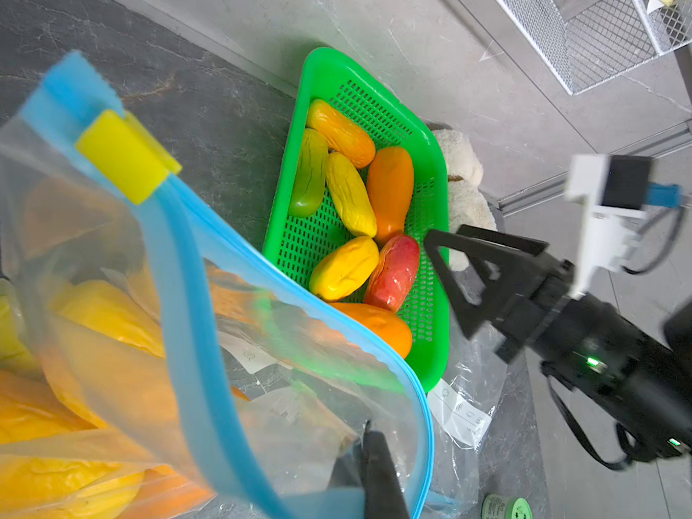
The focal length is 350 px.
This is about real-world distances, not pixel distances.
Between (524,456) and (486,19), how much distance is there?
2.309ft

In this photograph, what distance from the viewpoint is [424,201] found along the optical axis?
55.0cm

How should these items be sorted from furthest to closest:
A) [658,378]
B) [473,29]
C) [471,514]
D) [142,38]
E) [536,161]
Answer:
[536,161] → [471,514] → [473,29] → [142,38] → [658,378]

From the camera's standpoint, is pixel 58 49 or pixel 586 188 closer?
pixel 586 188

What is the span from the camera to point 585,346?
0.218 meters

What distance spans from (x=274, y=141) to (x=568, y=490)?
871mm

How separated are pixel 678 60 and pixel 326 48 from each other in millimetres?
541

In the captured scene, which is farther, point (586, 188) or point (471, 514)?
point (471, 514)

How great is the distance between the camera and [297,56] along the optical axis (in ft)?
1.617

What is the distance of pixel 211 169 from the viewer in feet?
1.336

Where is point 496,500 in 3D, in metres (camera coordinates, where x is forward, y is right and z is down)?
(0.550, 0.242, 0.362)

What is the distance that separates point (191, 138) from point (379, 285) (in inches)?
10.87

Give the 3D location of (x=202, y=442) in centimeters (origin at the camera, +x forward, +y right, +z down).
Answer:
(6.6, -2.6, 3.2)

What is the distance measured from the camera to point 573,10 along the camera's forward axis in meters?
0.430

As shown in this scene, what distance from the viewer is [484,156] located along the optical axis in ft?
2.400

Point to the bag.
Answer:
(91, 351)

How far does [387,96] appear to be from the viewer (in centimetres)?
48.9

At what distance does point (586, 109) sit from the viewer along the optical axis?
1.981 feet
